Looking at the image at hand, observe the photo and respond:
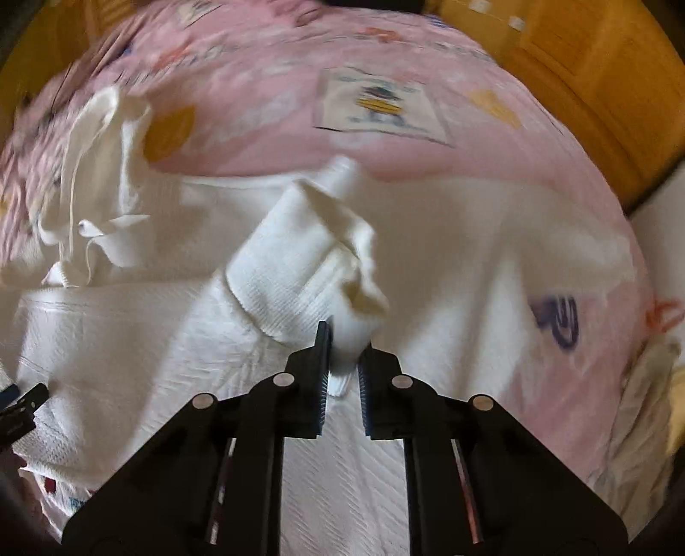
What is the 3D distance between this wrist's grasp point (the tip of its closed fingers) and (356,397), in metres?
0.058

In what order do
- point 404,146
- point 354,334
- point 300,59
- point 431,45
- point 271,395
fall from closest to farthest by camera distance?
point 271,395 < point 354,334 < point 404,146 < point 300,59 < point 431,45

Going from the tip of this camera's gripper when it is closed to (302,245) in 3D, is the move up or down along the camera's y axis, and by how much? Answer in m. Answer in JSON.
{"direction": "up", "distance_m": 0.046}

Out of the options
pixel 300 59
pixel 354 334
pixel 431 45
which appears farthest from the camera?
pixel 431 45

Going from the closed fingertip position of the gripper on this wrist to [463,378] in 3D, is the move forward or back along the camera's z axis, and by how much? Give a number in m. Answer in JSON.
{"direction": "forward", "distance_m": 0.029}

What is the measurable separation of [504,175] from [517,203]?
0.205 ft

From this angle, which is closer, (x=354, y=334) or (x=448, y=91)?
(x=354, y=334)

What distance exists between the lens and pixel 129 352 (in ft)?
0.459

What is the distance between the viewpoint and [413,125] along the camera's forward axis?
11.48 inches

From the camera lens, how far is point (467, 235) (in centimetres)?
21.1

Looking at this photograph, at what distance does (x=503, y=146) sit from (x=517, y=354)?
30.0 cm

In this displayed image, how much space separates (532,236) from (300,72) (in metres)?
0.392

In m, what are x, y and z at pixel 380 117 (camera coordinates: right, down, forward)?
(0.045, -0.182, 0.290)

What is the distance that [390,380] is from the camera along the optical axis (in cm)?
8.2

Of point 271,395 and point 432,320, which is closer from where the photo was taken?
point 271,395

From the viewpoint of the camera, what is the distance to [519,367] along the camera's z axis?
17.0 centimetres

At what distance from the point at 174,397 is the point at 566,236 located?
1.405ft

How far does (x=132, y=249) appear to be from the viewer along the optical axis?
15.4 cm

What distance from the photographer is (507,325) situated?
0.587 ft

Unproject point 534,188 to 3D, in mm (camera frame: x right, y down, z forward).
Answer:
(243, -96, 262)

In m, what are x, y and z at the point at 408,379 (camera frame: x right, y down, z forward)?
(0.021, 0.040, 0.081)

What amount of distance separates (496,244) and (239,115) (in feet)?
1.053

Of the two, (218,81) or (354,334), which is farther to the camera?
(218,81)

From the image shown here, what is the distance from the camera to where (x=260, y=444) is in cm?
5.2

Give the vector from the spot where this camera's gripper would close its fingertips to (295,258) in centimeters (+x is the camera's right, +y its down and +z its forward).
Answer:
(-2.7, -3.9, 0.6)

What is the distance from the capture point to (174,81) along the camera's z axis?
0.311 metres

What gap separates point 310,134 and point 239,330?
0.216 meters
